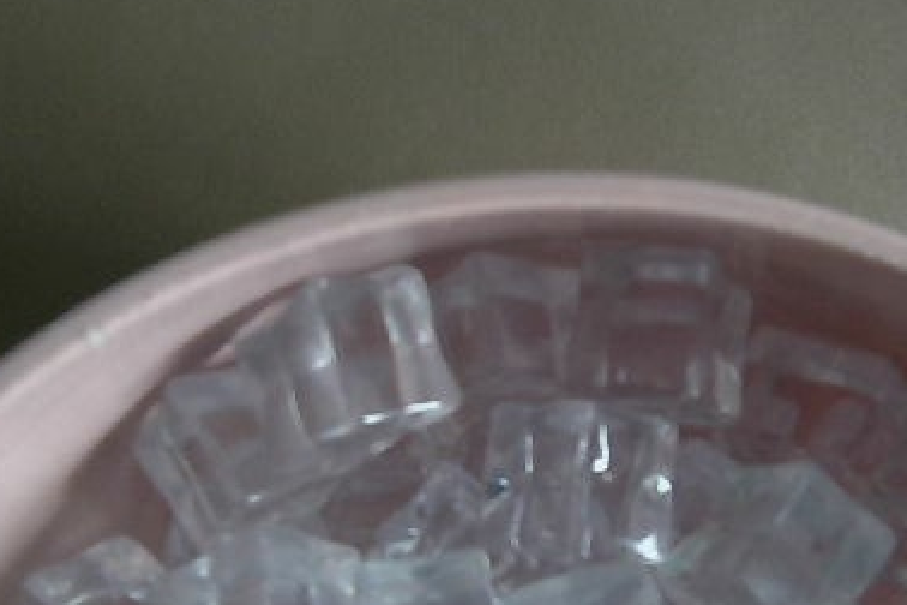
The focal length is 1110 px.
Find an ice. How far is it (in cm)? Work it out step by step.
Position in the image: (663, 320)
Edges: (577, 324), (744, 342)
Span in the image = √((744 − 577)² + (342 − 324)²) = 168 px
True span ≈ 2.5 cm
Depth = focal length × true span / span in the image = 1110 × 2.5 / 168 = 16.5 cm
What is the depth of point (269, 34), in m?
0.201
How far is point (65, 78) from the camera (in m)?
0.199
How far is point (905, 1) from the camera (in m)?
0.215
